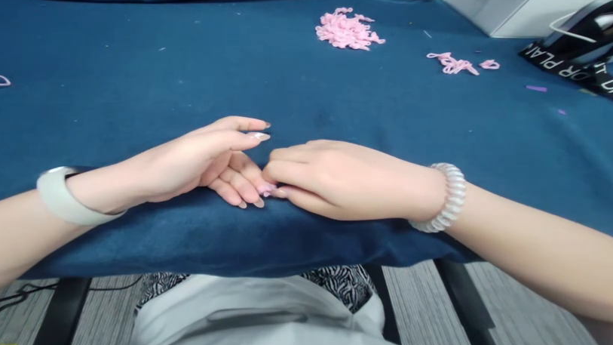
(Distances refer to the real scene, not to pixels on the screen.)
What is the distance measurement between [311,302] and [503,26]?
667mm

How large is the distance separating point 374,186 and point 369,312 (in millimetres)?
306

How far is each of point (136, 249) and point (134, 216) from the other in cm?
3.4

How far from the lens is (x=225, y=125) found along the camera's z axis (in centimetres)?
18.8

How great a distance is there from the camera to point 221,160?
0.19m

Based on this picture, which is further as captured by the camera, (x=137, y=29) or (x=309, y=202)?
(x=137, y=29)

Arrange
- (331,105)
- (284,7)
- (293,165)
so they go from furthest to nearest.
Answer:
(284,7)
(331,105)
(293,165)

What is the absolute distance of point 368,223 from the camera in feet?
0.73

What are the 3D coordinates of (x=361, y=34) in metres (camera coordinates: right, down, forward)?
(0.098, -0.321, 0.397)

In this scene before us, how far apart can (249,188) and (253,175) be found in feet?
0.06

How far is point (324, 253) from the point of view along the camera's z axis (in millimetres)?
212

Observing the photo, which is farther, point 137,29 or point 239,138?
point 137,29

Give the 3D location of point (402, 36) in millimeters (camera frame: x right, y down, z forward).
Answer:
(174, -327, 423)

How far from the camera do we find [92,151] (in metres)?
0.21

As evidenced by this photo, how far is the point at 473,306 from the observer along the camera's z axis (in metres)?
0.36

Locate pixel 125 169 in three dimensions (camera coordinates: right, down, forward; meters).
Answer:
(-0.112, -0.002, 0.133)

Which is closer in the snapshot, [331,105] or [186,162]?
[186,162]

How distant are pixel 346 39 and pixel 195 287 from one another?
0.54 meters

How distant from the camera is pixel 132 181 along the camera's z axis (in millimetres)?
132

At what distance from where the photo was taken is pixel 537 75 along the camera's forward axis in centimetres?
41.0

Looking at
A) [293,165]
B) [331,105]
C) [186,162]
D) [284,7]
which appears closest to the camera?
[186,162]

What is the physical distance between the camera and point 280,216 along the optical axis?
215 millimetres

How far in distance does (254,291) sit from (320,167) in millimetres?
240
